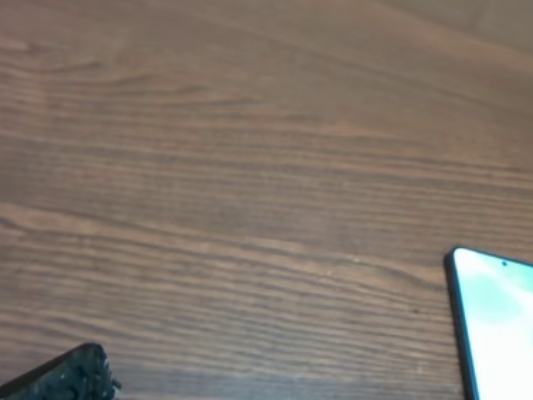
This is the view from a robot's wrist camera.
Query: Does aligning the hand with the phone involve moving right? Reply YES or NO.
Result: YES
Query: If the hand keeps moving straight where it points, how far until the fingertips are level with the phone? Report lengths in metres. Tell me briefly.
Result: Roughly 0.134 m.
